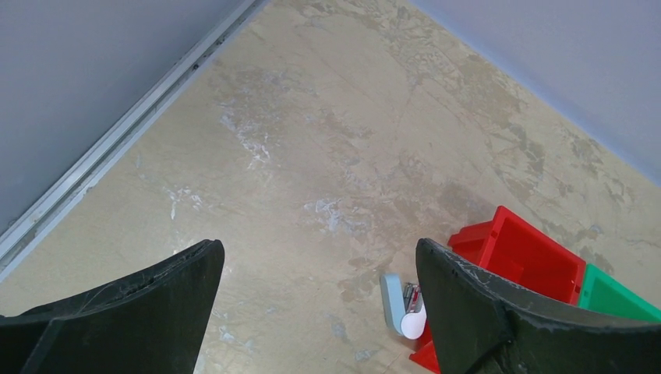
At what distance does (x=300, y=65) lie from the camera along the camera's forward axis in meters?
0.422

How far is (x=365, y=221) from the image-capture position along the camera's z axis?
392mm

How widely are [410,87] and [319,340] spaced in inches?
13.29

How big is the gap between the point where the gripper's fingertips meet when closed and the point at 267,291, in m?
0.222

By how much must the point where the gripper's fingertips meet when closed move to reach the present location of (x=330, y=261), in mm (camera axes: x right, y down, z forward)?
(3, 54, 222)

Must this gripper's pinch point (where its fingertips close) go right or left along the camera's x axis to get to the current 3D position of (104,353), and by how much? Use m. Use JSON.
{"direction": "left", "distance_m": 0.042}

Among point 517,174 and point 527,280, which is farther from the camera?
point 517,174

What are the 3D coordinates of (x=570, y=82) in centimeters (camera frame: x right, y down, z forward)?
(34.4, -15.6, 48.3)

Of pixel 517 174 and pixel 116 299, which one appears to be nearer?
pixel 116 299

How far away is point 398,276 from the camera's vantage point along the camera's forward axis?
38.3cm

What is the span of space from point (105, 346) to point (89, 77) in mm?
337

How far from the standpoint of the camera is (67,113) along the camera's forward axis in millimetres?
318

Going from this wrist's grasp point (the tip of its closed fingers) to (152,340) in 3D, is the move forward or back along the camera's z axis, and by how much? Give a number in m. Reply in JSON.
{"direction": "back", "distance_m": 0.057}

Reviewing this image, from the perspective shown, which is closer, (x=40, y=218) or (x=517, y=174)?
(x=40, y=218)

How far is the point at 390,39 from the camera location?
0.470 metres

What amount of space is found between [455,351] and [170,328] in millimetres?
87

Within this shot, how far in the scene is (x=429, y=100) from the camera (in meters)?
0.460

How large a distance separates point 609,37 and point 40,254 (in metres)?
0.669

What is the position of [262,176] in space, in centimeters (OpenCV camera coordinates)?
(-8.2, -1.5, 37.4)

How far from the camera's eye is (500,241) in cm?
39.5

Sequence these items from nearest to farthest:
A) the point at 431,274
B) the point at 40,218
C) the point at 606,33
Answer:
the point at 431,274 < the point at 40,218 < the point at 606,33

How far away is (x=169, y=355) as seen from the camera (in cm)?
10.1

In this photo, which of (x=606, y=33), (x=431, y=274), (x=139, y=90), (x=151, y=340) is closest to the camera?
(x=151, y=340)

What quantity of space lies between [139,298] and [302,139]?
326mm

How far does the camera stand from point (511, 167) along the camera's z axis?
46.8 centimetres

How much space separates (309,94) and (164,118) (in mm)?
168

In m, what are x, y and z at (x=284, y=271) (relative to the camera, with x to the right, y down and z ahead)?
(-0.054, 0.086, 0.355)
